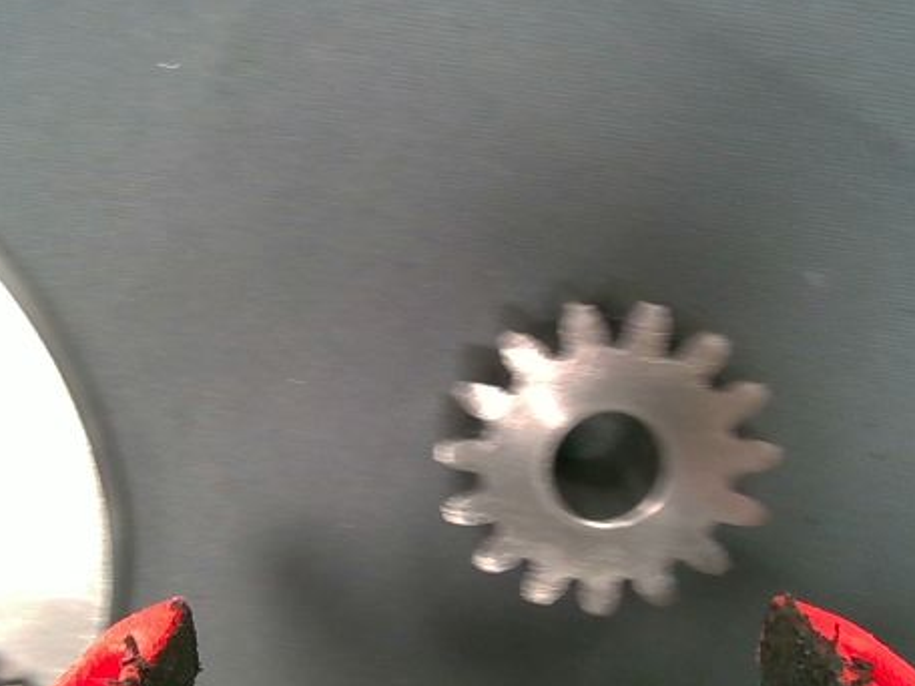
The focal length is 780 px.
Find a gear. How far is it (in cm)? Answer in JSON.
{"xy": [633, 378], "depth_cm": 9.9}
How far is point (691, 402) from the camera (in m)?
0.100
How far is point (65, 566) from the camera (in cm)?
12.7
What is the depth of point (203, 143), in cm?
11.3
